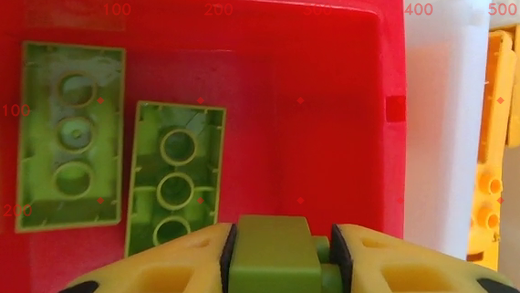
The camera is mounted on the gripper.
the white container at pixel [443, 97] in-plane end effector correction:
4.9 cm right, then 2.6 cm up
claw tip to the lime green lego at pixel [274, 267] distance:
2.3 cm
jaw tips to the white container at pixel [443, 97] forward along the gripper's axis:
3.3 cm
